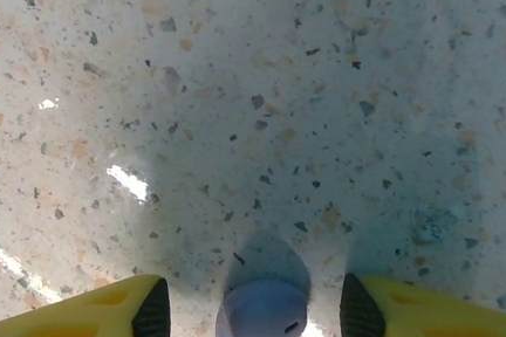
How far off is the slightly small lavender earbud from the hand's fingertips (centimeters)?

approximately 0.7 cm

